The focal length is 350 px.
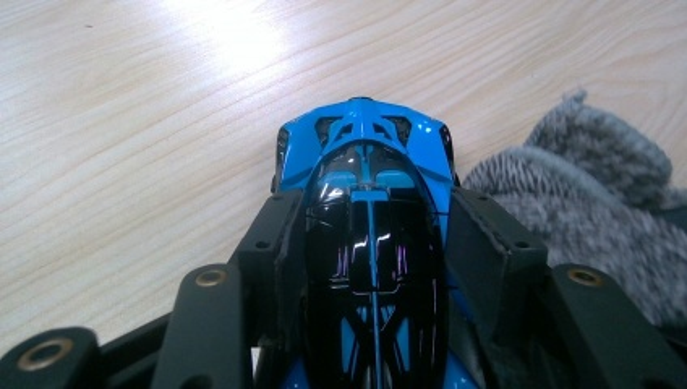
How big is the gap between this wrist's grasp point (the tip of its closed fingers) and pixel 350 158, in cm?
2.1

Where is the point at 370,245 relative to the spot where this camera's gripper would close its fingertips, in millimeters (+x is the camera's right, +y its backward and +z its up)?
(-3, 26, -5)

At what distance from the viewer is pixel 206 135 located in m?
0.17

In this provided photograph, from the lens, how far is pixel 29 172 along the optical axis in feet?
0.51

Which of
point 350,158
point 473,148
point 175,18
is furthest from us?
point 175,18

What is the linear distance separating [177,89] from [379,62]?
108mm

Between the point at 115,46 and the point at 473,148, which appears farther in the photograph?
the point at 115,46

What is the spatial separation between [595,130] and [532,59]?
0.334ft

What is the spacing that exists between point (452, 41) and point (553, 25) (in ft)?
0.21

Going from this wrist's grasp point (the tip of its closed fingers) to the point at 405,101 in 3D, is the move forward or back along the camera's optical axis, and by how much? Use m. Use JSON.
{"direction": "forward", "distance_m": 0.064}

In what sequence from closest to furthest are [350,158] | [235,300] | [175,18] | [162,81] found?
[235,300] < [350,158] < [162,81] < [175,18]

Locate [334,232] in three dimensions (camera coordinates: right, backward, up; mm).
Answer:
(-2, -92, -10)

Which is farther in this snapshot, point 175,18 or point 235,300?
point 175,18

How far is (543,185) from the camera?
109 millimetres

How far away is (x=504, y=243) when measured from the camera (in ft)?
0.22

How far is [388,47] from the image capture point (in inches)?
7.80

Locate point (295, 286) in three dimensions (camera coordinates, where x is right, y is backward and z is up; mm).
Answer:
(-11, -79, -21)

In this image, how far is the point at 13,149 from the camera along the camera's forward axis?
161 mm

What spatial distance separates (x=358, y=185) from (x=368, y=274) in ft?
0.09

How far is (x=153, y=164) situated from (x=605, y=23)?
26.5 centimetres

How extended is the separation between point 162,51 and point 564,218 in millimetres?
209

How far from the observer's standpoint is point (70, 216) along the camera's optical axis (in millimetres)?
144

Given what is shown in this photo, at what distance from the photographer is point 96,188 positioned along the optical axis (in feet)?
0.49

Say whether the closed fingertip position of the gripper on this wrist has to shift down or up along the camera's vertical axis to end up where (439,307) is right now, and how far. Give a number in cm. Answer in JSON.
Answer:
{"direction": "down", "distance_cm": 2.0}

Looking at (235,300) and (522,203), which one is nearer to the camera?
(235,300)

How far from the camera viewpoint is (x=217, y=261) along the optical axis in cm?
13.5

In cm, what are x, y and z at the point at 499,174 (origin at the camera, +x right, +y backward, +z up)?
(4.8, -10.8, 0.6)
